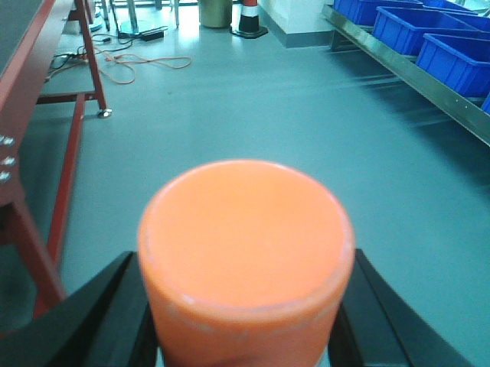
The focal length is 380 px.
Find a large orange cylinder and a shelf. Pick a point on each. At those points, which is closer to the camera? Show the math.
Large orange cylinder: pixel (245, 245), depth ~ 8.6 cm
Shelf: pixel (406, 73), depth ~ 193.8 cm
Depths: 8.6 < 193.8
Closer: large orange cylinder
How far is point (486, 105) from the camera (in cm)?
157.7
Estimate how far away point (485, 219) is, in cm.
158.0
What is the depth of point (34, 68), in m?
0.884
